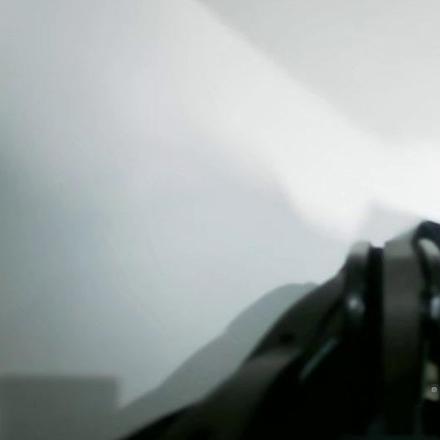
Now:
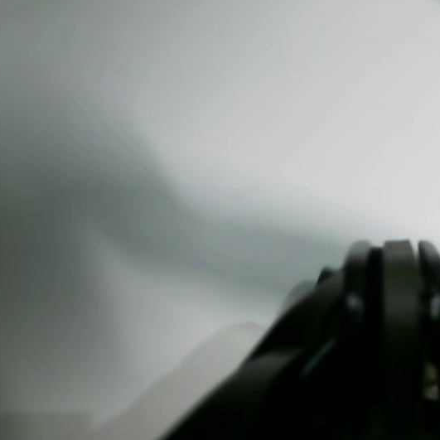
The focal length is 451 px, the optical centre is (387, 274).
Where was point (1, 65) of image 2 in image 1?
out of view
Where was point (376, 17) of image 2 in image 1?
[193, 111]
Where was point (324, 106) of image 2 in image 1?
[85, 254]
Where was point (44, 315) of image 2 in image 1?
out of view
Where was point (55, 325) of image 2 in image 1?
out of view
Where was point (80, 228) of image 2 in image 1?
out of view
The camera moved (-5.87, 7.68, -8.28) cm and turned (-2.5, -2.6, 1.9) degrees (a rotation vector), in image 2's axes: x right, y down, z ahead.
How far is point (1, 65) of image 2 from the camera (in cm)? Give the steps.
In image 1: out of view, so can't triangulate
Depth ≈ 21.7 cm
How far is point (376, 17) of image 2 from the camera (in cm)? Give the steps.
In image 1: (193, 111)
Lens distortion: small
Corrected for the turn = (193, 111) rotated by (2.5, 2.6, -1.9) degrees = (208, 98)
Shift in x = 208 - 376 = -168 px
Pixels from centre = 208 - 387 = -179 px
Depth = (focal length · move right - pixels from centre · move ahead) / shift = (451 · (-5.87) - (-179) · (-8.28)) / (-168) = (-2647.37 - 1482.12) / (-168) = -4129.49 / (-168) = 24.6 cm
